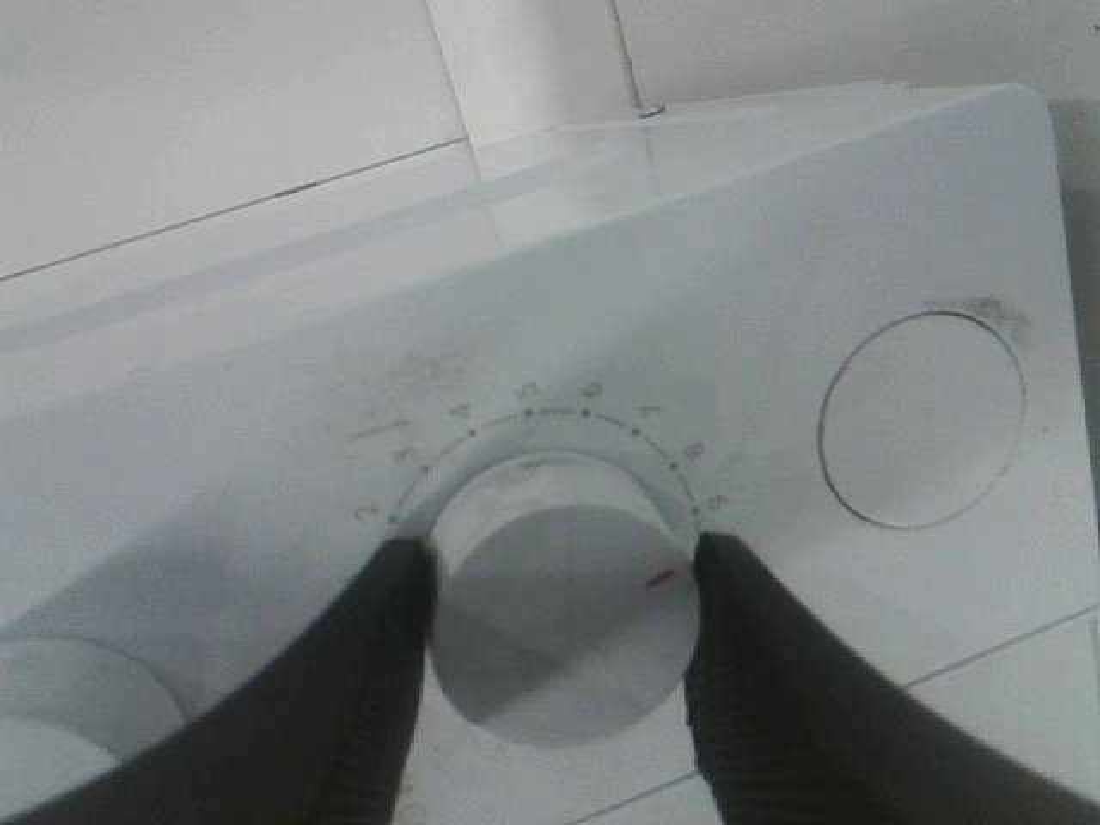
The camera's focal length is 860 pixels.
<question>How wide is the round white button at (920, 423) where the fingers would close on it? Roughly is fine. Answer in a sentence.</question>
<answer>To fit around the round white button at (920, 423), the fingers should spread 0.04 metres.</answer>
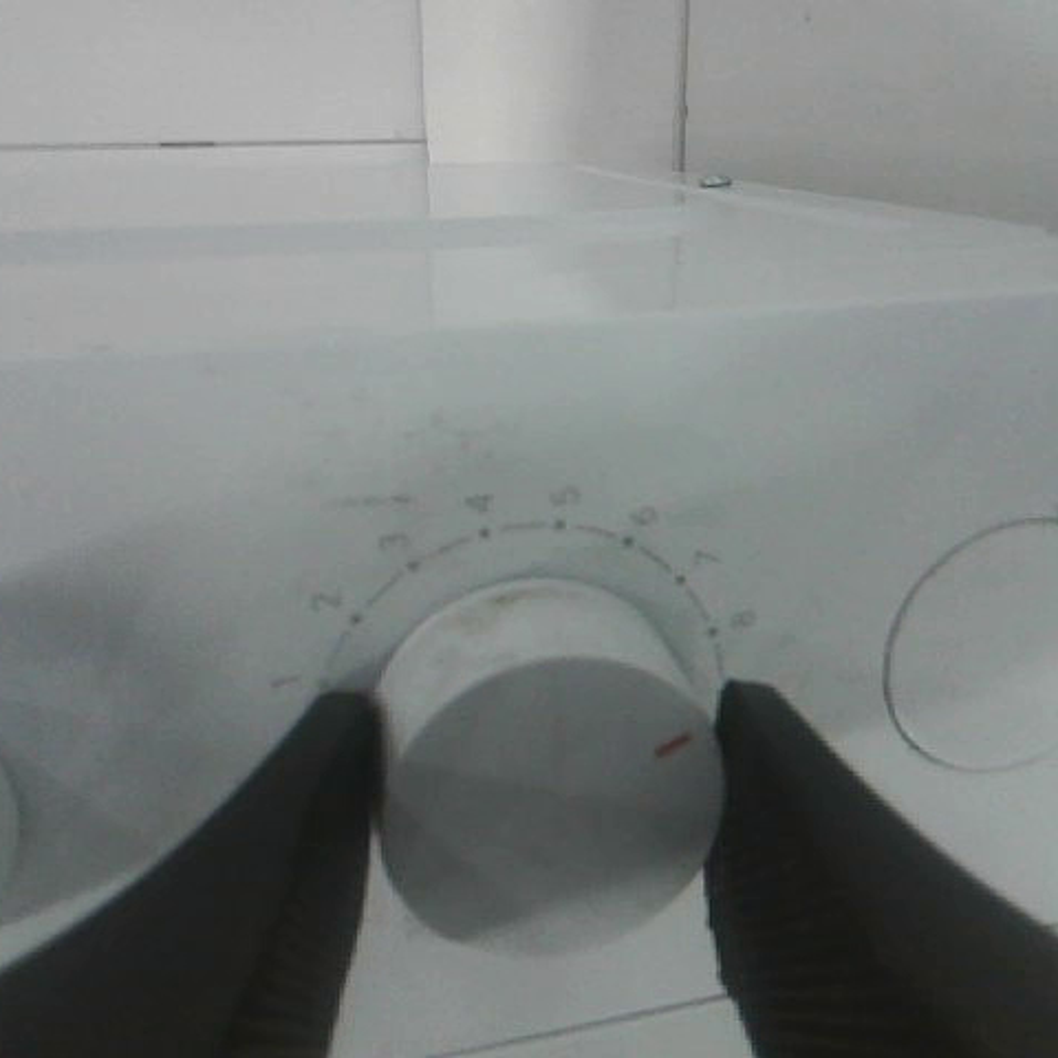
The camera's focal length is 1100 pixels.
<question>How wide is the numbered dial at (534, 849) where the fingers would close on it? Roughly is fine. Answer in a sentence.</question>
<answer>To fit around the numbered dial at (534, 849), the fingers should spread 0.03 metres.</answer>
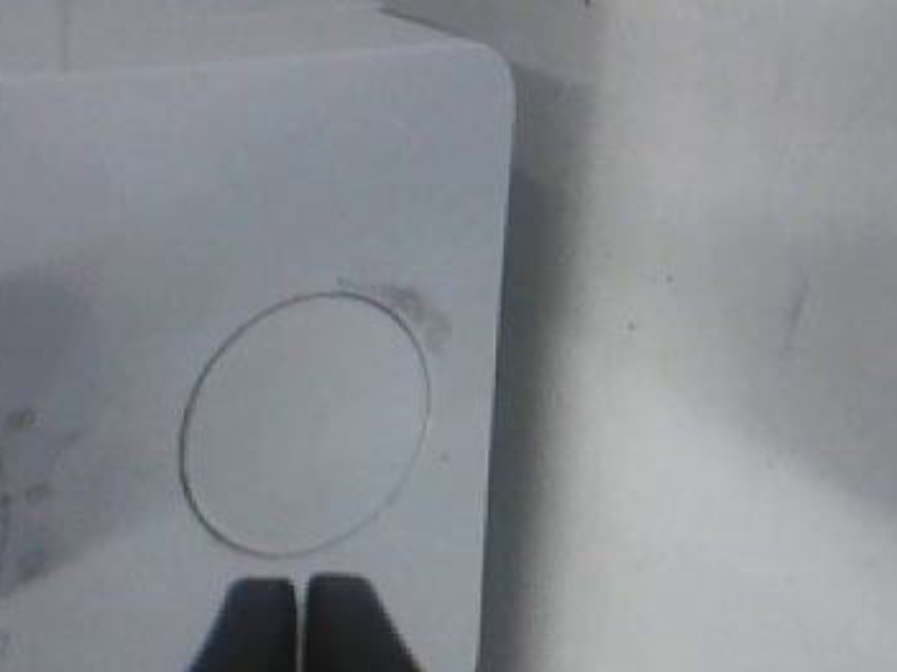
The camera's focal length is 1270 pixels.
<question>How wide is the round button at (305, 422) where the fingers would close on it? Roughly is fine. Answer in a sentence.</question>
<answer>To fit around the round button at (305, 422), the fingers should spread 0.04 metres.</answer>
